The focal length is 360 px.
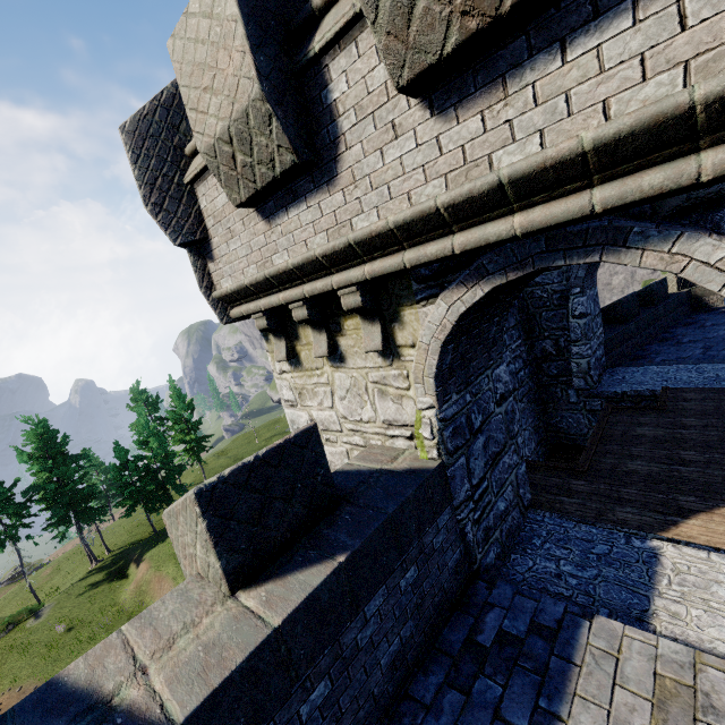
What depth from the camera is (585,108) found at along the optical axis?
7.57 feet

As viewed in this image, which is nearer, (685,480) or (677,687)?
(677,687)

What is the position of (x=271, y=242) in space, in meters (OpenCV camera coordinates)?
(-1.18, -1.55, 4.70)

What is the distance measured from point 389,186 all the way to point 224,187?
2.22 meters

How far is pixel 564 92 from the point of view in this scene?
235 cm

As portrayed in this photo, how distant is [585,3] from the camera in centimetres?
217

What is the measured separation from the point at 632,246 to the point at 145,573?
3289cm

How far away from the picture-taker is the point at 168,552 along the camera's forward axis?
87.9 ft

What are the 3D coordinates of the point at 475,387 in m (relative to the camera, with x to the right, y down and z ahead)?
(1.55, 0.35, 5.00)

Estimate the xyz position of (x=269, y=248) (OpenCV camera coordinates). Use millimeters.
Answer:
(-1229, -1497, 4766)

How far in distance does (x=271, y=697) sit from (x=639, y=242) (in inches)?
165

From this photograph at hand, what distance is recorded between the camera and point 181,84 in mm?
4066

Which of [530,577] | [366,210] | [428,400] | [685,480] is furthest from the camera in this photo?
[685,480]

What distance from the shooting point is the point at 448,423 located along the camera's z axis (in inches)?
174

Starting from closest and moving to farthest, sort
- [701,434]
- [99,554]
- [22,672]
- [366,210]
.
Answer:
[366,210] < [701,434] < [22,672] < [99,554]

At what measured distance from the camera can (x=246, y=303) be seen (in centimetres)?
576

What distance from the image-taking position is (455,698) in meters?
3.40

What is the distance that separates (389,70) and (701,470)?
770cm

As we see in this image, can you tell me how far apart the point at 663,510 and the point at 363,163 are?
6.55 metres

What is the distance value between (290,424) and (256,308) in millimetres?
2308

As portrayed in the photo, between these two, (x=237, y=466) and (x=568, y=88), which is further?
(x=237, y=466)

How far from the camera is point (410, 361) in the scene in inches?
174

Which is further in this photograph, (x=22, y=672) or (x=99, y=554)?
(x=99, y=554)
